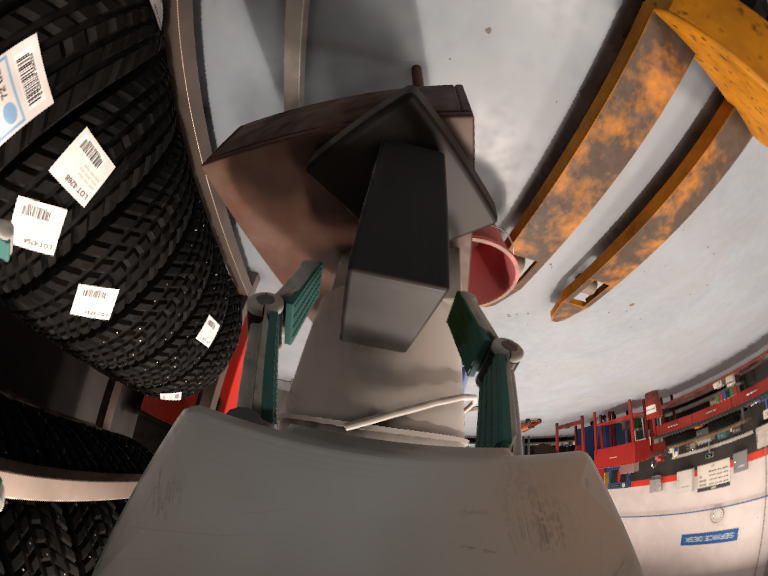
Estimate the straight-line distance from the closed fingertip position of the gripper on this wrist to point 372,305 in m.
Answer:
0.019

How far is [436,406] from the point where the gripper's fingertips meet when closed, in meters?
0.115

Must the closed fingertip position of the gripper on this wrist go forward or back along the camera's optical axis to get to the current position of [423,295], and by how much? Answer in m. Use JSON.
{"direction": "back", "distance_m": 0.032}

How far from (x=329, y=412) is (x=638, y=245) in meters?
0.983

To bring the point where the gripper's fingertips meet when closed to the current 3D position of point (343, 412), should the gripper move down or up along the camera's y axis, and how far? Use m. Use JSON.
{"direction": "down", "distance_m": 0.088}

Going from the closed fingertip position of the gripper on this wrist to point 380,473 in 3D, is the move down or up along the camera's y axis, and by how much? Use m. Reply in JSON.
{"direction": "down", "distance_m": 0.023}

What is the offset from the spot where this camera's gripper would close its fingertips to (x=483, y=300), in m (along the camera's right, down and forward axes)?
(0.297, 0.028, 0.663)

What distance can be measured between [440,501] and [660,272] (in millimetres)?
1408

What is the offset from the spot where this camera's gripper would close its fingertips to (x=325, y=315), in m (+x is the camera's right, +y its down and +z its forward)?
(-0.062, 0.019, 0.120)

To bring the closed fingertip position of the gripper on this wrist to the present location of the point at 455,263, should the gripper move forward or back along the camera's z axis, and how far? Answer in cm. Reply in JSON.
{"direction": "forward", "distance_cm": 15.4}

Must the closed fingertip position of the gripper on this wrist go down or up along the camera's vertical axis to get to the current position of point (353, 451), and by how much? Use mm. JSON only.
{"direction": "down", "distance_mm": 20}

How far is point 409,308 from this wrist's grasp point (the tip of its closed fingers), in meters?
0.023

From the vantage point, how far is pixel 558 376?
1915 millimetres

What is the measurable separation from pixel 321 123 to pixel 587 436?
18.247ft

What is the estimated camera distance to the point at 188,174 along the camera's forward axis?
1.765ft

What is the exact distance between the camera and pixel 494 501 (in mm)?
40

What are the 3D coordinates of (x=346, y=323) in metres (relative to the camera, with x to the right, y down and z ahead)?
(-0.023, 0.022, 0.177)

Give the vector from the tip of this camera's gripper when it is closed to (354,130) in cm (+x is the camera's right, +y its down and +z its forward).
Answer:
(-2.5, -13.2, 3.0)

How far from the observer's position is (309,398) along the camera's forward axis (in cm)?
23.1

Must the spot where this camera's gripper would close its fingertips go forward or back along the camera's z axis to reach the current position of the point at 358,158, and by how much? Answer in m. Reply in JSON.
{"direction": "forward", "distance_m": 0.049}
